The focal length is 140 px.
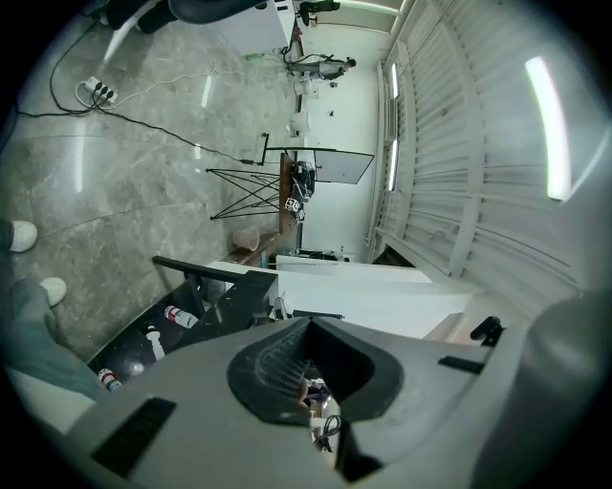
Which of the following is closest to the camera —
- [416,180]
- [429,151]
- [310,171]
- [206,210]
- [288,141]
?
[206,210]

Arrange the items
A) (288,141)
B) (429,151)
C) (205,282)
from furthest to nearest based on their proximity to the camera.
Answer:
1. (288,141)
2. (429,151)
3. (205,282)

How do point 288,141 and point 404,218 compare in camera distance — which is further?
point 288,141

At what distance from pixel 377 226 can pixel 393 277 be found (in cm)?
272.2

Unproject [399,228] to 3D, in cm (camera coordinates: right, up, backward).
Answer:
(213.7, 45.8, -309.0)

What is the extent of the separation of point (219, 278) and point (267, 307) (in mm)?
312

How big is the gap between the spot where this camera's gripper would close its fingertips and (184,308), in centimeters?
93.2

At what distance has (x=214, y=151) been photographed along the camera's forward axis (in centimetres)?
112.1

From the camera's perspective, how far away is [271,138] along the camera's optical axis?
2351 mm

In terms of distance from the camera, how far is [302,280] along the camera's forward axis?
4.016ft

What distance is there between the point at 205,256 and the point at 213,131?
1.247 meters

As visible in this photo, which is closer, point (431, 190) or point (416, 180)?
point (431, 190)

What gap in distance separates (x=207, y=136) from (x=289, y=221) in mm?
1148

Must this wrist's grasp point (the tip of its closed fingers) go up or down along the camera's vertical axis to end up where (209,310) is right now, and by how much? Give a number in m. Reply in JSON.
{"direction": "down", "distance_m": 0.157}

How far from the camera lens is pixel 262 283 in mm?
591

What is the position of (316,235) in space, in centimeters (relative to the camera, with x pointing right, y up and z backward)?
(24.8, 45.1, -515.8)

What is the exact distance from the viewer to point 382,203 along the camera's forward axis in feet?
14.006

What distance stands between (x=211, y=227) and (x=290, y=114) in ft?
13.317

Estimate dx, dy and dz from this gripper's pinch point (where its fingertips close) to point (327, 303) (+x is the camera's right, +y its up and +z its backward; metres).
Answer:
(0.144, -0.406, -1.036)

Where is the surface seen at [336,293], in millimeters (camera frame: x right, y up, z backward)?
(215, -366, -1110)

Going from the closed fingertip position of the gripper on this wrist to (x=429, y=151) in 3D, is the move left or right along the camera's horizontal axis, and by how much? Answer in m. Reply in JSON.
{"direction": "right", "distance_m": 2.343}

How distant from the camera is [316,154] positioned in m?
2.100

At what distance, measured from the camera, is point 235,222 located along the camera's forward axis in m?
1.718

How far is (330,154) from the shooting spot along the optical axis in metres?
2.048

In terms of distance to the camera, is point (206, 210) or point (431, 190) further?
point (431, 190)

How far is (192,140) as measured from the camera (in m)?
0.837

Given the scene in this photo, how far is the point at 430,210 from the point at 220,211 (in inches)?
129.84
